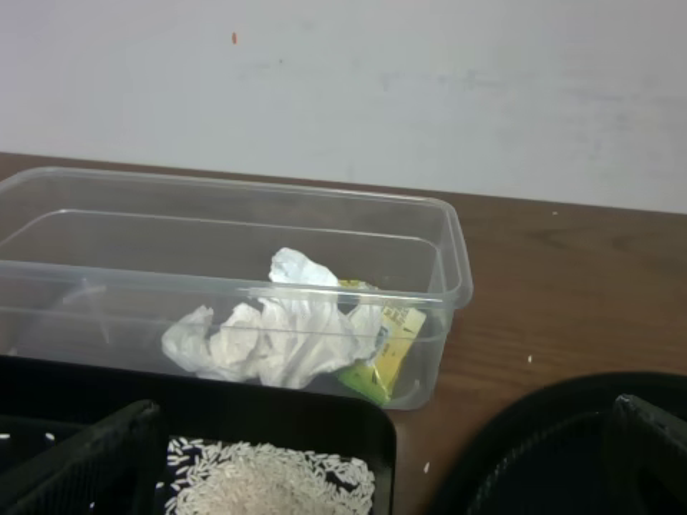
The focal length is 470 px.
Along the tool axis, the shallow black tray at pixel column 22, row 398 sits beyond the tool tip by 5in.
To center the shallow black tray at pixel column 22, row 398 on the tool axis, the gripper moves 8in left and 5in down.
